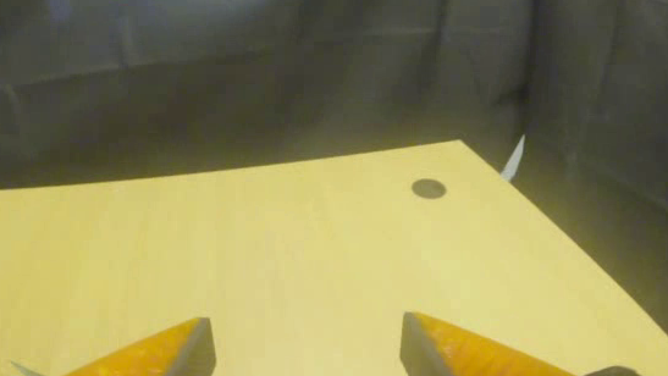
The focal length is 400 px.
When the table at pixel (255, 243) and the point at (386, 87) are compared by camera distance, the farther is the point at (386, 87).
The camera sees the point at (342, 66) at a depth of 69.8 cm.
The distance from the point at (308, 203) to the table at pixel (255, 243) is 11.7 cm.
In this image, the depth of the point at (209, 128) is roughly 69.4 cm.
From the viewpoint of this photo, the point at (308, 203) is 55.9 cm away.
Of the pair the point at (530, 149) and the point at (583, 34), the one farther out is the point at (530, 149).
